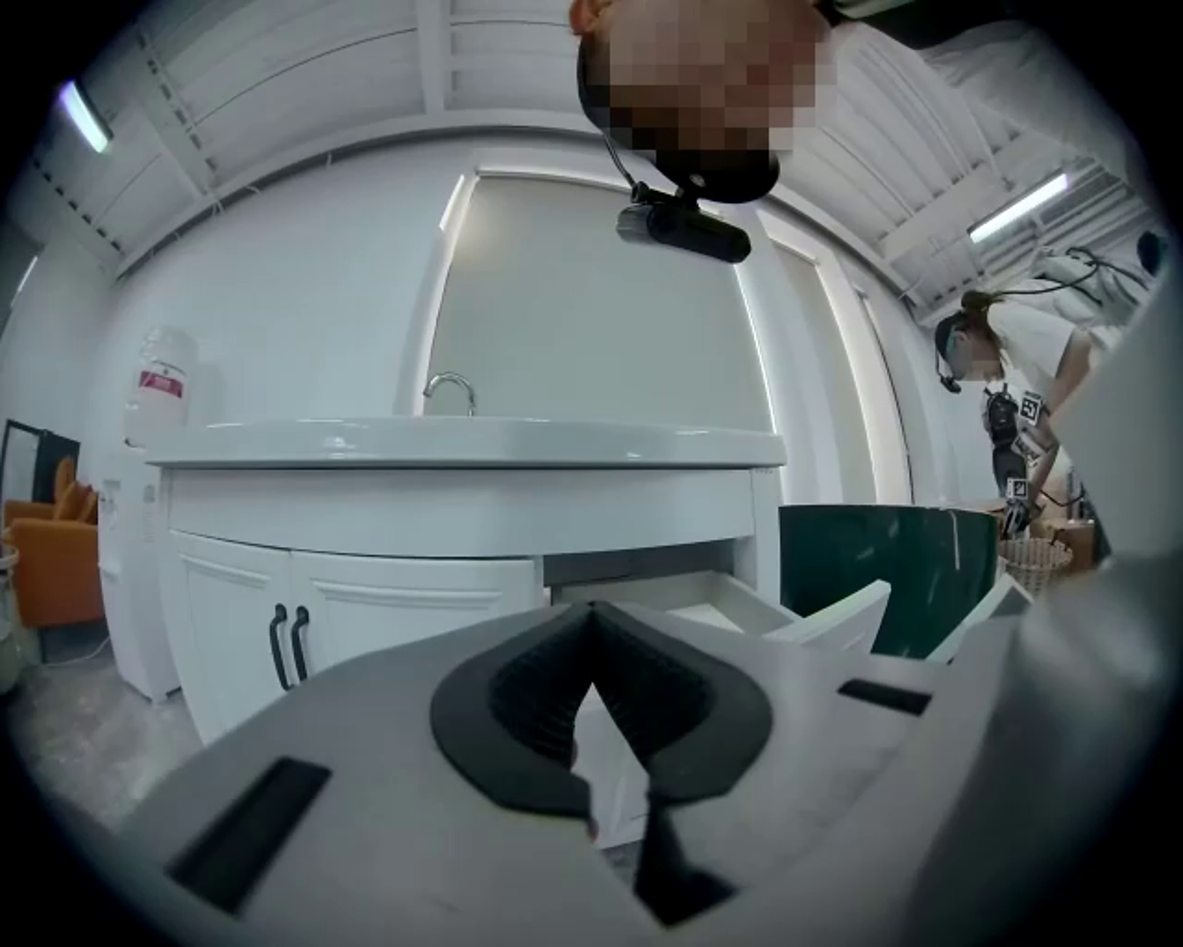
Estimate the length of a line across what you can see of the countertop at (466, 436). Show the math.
Physical size ≈ 4.8 cm
Opposite edges: (466, 418), (466, 467)
Size in pixels = 467 - 418 = 49 px
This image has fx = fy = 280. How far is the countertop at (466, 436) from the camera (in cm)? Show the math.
Distance = focal length × physical size / size in pixels = 280 × 4.8 / 49 = 27.4 cm
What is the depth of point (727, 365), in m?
1.22
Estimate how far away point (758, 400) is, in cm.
123.4
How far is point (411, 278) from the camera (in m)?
0.78
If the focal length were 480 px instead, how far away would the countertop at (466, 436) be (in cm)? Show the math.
Distance = focal length × physical size / size in pixels = 480 × 4.8 / 49 = 47.0 cm
